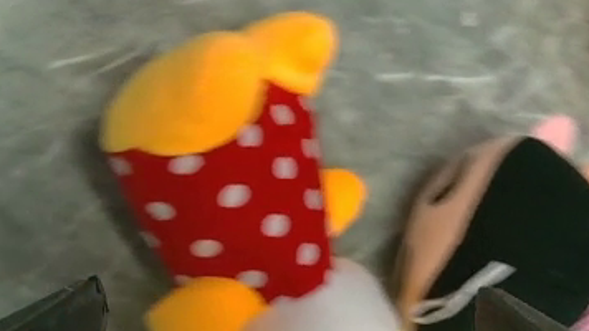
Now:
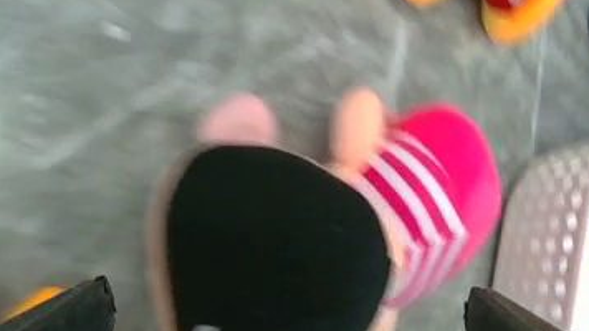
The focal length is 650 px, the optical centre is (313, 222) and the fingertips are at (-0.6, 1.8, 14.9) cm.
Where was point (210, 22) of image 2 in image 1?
[517, 56]
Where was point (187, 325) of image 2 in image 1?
[483, 259]
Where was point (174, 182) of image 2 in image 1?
[509, 148]
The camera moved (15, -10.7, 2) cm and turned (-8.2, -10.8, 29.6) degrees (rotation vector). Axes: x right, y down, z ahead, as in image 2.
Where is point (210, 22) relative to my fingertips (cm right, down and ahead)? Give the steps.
Match in image 1: (517, 56)
Lens distortion: small
Corrected for the turn = (517, 56) rotated by (8.2, 10.8, -29.6) degrees = (521, -184)
Disparity in x = 521 - 210 = 311 px
Pixels from centre = 521 - 313 = 208 px
Depth = (focal length * move right - pixels from centre * move ahead) / disparity = (650 * 15 - 208 * 2) / 311 = (9750 - 416) / 311 = 9334 / 311 = 30.0 cm
Right of the camera = (x - centre x) * depth / focal length = (210 - 313) * 30.0 / 650 = -4.8 cm
Down from the camera = (y - centre y) * depth / focal length = (22 - 222) * 30.0 / 650 = -9.2 cm
From the fingertips = (right, down, depth) - fingertips = (-4.8, -9.2, 30.0) - (-0.6, 1.8, 14.9) = (-4.2, -11.0, 15.1) cm
Between the fingers? no
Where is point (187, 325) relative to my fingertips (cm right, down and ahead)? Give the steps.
Match in image 1: (483, 259)
Lens distortion: small
Corrected for the turn = (483, 259) rotated by (8.2, 10.8, -29.6) degrees = (591, 40)
Disparity in x = 591 - 187 = 404 px
Pixels from centre = 591 - 313 = 278 px
Depth = (focal length * move right - pixels from centre * move ahead) / disparity = (650 * 15 - 278 * 2) / 404 = (9750 - 556) / 404 = 9194 / 404 = 22.8 cm
Right of the camera = (x - centre x) * depth / focal length = (187 - 313) * 22.8 / 650 = -4.4 cm
Down from the camera = (y - centre y) * depth / focal length = (325 - 222) * 22.8 / 650 = 3.6 cm
From the fingertips = (right, down, depth) - fingertips = (-4.4, 3.6, 22.8) - (-0.6, 1.8, 14.9) = (-3.8, 1.8, 7.9) cm
Between the fingers? no
